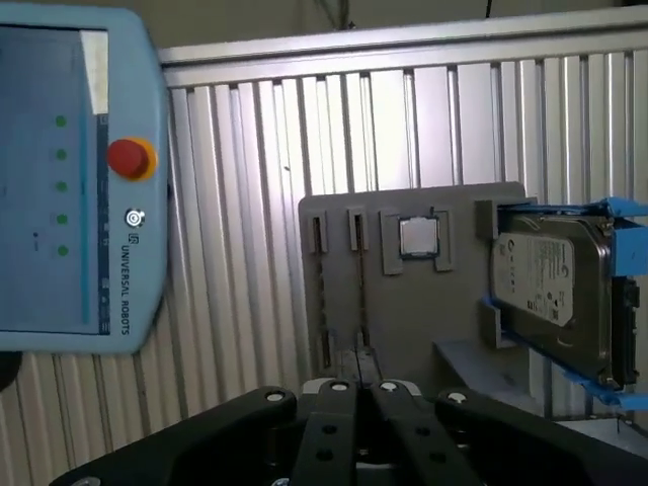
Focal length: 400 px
Splitting the picture with one vertical line so the square processor chip at [417, 236] and the silver hard drive land on different sides, which side gets the square processor chip at [417, 236]: right or left? left
Of left or right, which half of the picture lacks the part of the grey holder at [425, 315]? left
In the camera's view, which way would the silver hard drive need to slide to line up with the ram: left or right? left
Numbering the items starting from the image's right edge, which gets number 1, the pendant or the ram? the ram
Would the pendant get closer to the centre if the camera's view shifted right? no
To drag a selection box from the center of the pendant to the center of the ram in top-origin pixel coordinates, would the y displacement be negative or positive? positive
